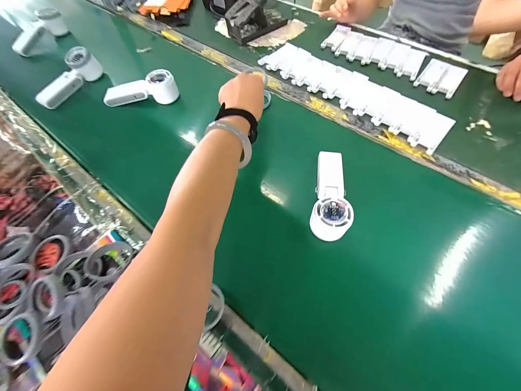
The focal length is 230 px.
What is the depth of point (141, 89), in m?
0.487
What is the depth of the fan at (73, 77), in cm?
55.4
